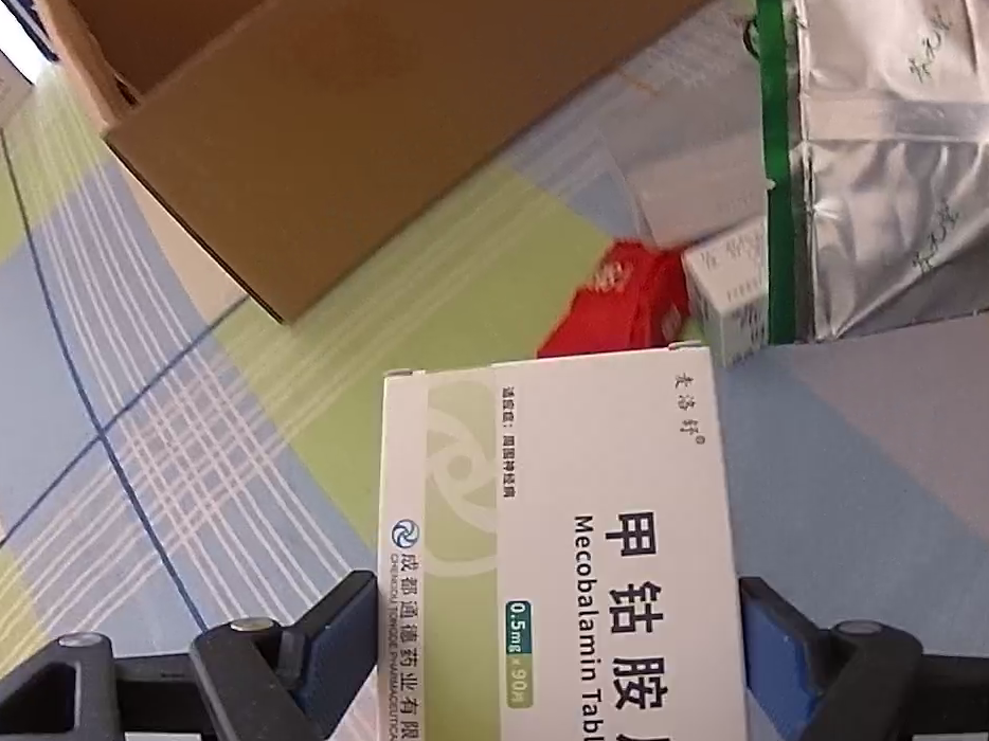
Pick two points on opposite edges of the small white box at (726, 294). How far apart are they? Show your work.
Physical size ≈ 4.5 cm
Edges: (723, 232), (731, 366)
Apparent size = √((731 − 723)² + (366 − 232)²) = 134 px
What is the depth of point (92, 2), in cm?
30.3
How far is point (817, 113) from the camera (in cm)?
15.2
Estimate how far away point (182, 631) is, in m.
0.259
